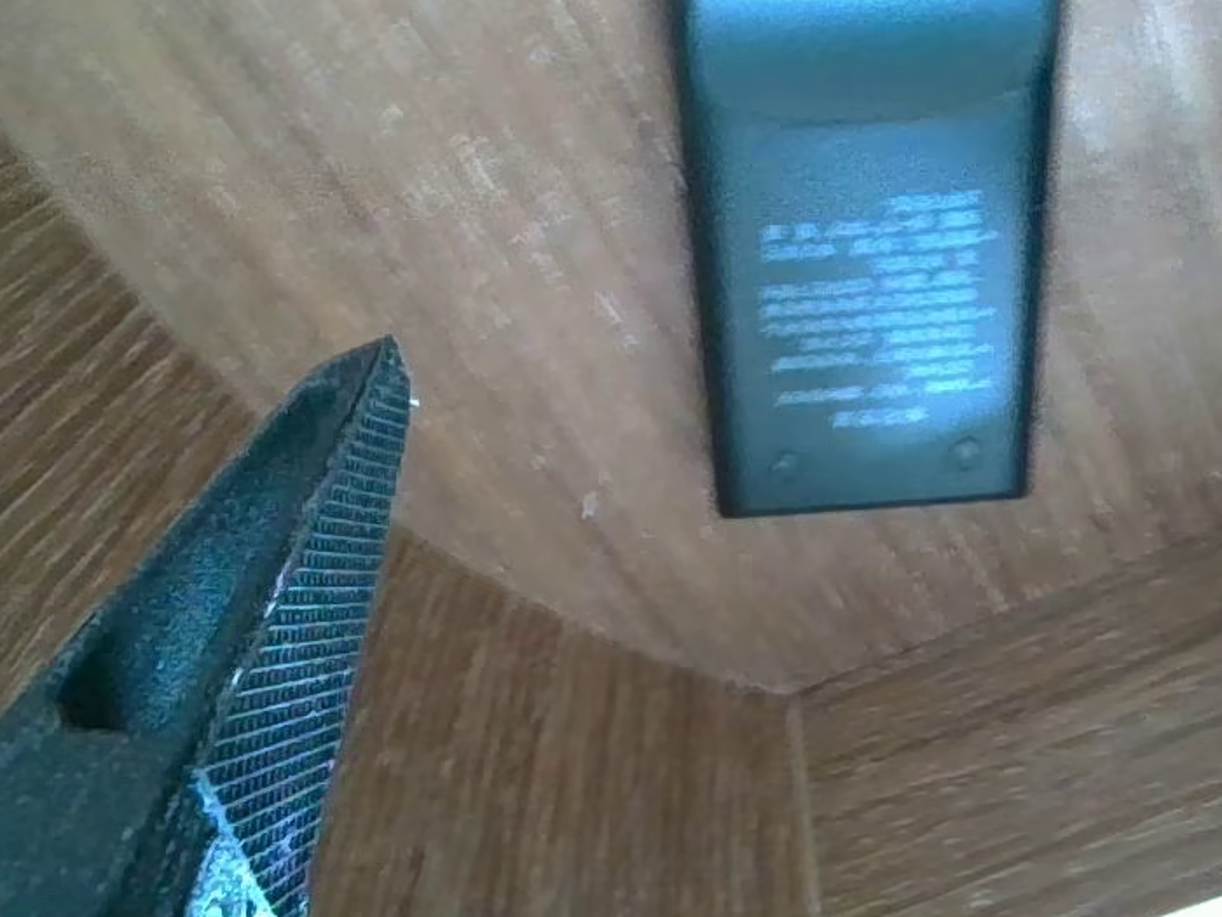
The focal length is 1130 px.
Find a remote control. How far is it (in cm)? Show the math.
Pixel: (870, 212)
Edge pixels: (685, 144), (1048, 144)
Apparent size = 1048 - 685 = 363 px
Real size ~ 5.0 cm
Distance from the camera = focal length * real size / apparent size = 1130 * 5.0 / 363 = 15.6 cm
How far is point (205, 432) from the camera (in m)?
0.175
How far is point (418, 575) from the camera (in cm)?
20.4
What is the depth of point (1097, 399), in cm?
19.2
